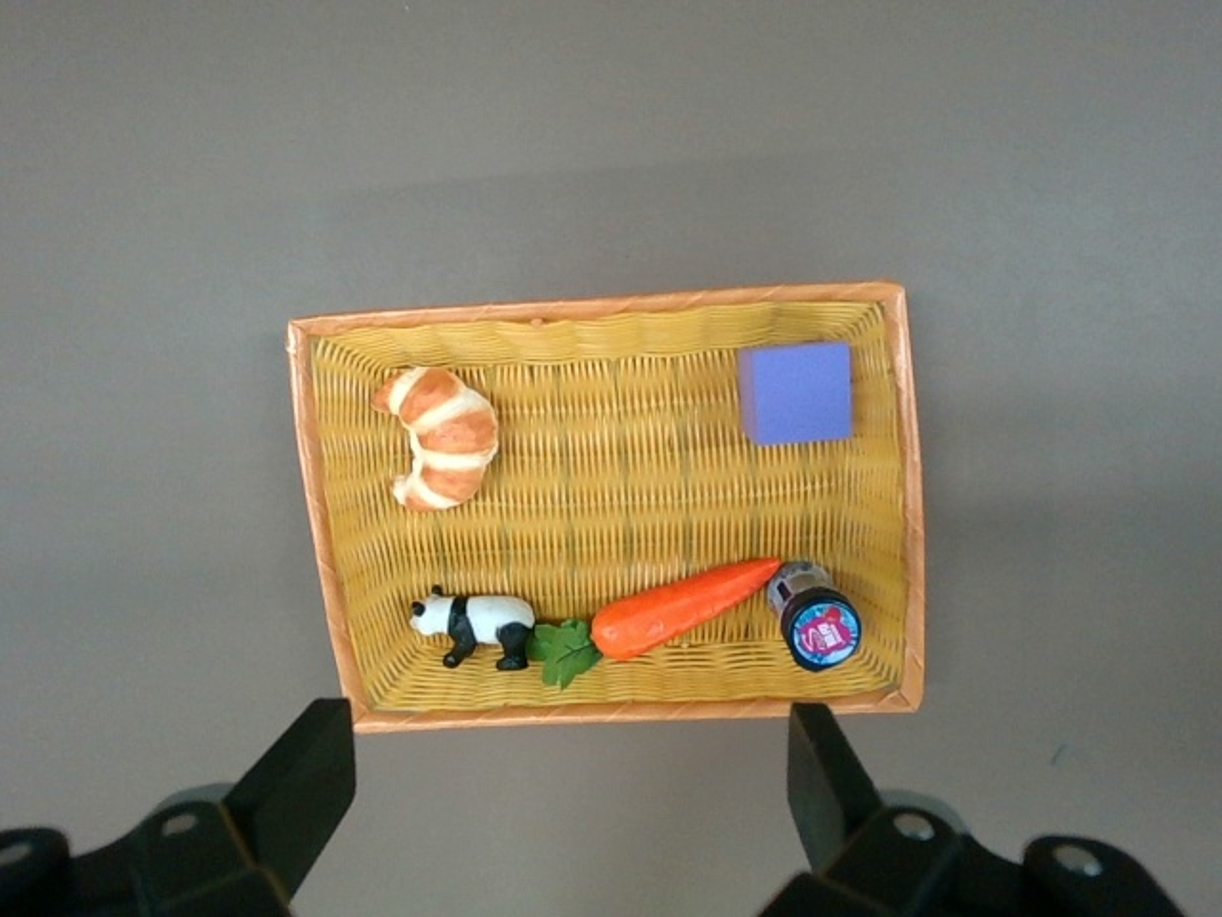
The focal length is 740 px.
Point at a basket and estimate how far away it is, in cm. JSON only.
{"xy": [625, 486], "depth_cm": 54.0}
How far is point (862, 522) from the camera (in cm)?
51.8
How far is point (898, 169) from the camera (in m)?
0.51
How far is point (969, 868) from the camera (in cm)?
10.1
